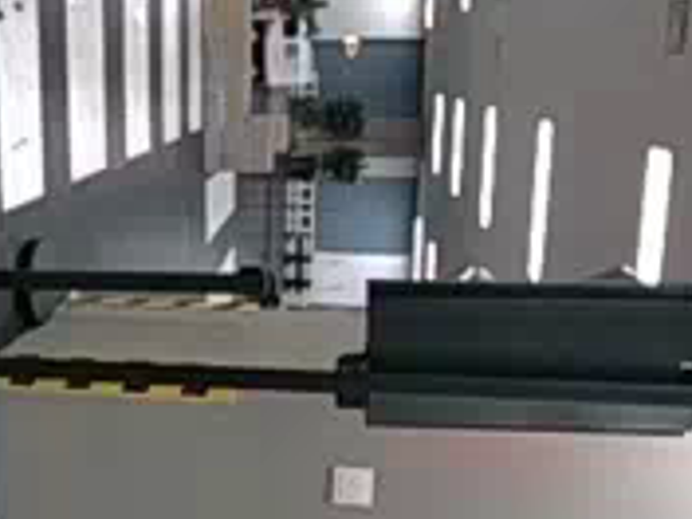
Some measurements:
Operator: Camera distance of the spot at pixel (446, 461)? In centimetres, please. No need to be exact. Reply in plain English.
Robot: The spot at pixel (446, 461) appears at a camera distance of 269 cm.
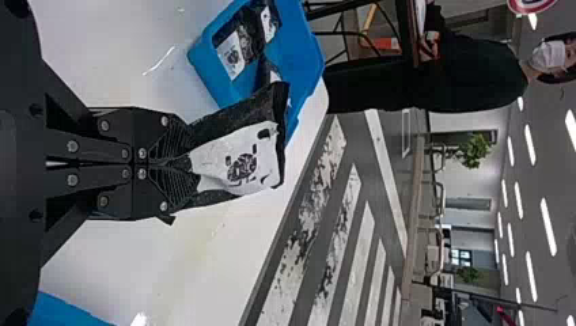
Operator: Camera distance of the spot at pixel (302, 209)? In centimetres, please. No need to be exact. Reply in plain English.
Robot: The spot at pixel (302, 209) appears at a camera distance of 234 cm.
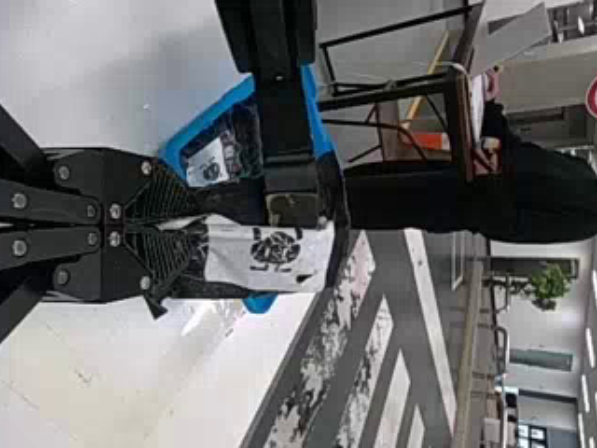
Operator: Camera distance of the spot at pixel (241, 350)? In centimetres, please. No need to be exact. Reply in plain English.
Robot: The spot at pixel (241, 350) appears at a camera distance of 57 cm.
